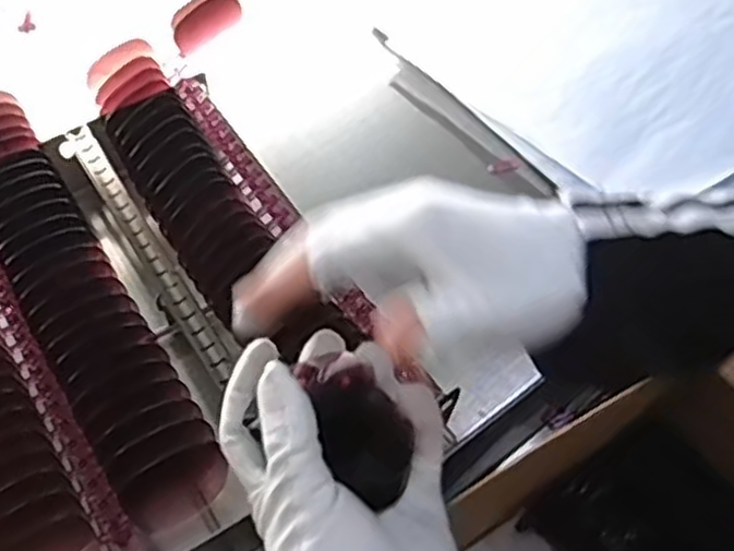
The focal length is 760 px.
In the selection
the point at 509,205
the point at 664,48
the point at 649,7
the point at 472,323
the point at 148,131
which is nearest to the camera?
the point at 472,323

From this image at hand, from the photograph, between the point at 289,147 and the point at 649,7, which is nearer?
the point at 289,147

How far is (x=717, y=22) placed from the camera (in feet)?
2.18

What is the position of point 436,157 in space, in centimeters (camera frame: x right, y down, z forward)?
(5.2, -9.1, 61.0)

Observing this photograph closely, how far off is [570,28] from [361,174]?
259 mm

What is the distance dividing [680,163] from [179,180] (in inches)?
13.90

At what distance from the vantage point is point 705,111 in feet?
1.98

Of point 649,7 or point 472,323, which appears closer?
point 472,323

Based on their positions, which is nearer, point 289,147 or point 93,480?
point 93,480

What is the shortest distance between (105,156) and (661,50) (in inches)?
16.80

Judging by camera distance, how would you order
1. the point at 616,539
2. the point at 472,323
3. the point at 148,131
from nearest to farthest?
the point at 472,323, the point at 148,131, the point at 616,539

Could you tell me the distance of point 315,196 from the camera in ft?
1.84

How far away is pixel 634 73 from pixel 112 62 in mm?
382

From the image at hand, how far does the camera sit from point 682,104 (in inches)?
23.69

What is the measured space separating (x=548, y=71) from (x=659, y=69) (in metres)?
0.10

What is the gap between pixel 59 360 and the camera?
0.37 meters

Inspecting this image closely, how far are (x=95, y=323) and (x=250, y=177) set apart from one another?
15.2 cm

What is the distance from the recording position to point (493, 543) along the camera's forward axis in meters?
0.57

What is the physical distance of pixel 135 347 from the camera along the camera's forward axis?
1.223 feet

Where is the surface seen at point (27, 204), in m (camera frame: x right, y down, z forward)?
(-0.195, -0.041, 0.418)

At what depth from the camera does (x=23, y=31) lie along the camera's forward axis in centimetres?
67.5

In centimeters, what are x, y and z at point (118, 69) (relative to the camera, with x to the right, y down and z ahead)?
(-16.6, -13.8, 49.5)

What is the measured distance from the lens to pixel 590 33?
2.292 feet
